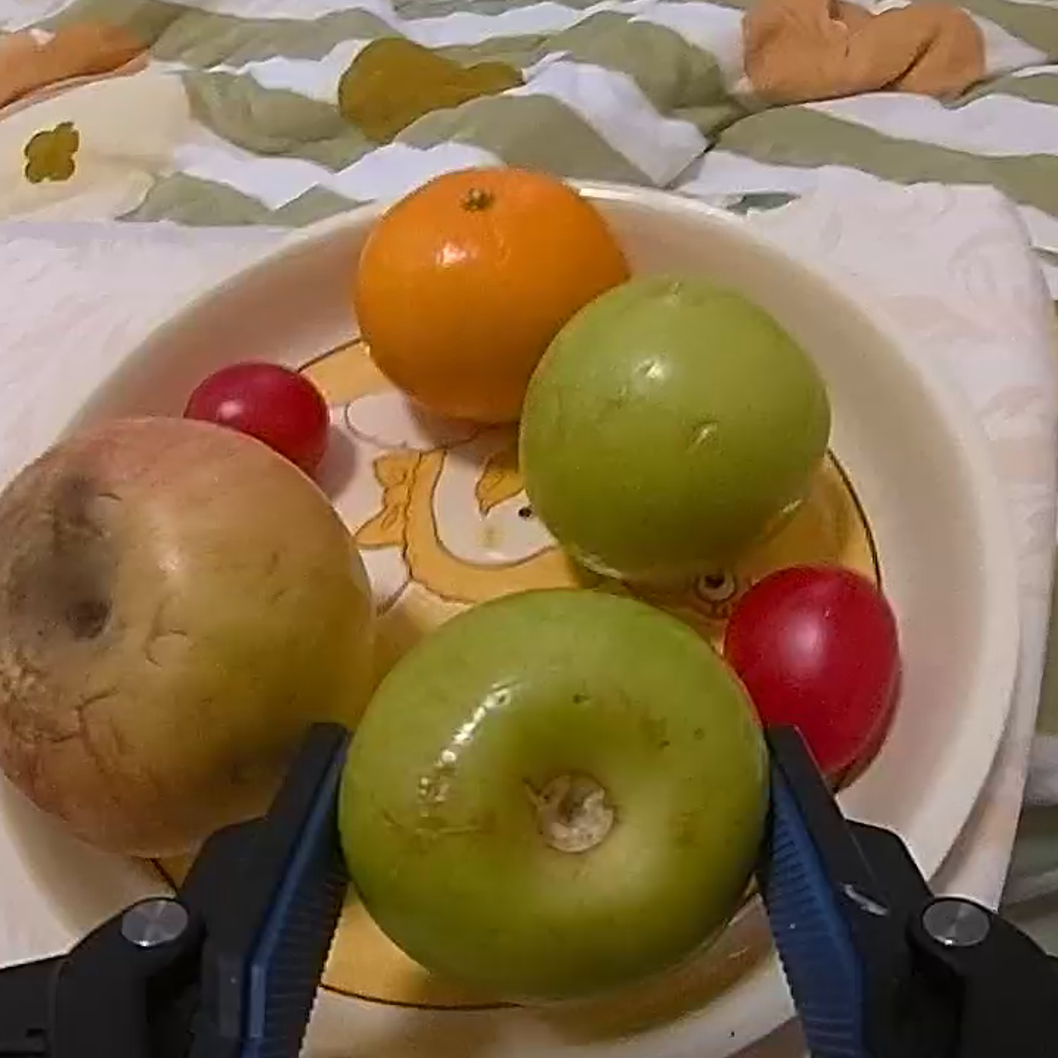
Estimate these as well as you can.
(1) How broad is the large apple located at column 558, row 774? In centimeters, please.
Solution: ~5 cm
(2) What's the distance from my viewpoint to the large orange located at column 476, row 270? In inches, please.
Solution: ~7 in
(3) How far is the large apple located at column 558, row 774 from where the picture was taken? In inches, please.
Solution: ~4 in
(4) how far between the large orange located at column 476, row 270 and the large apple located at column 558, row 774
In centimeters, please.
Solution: ~11 cm
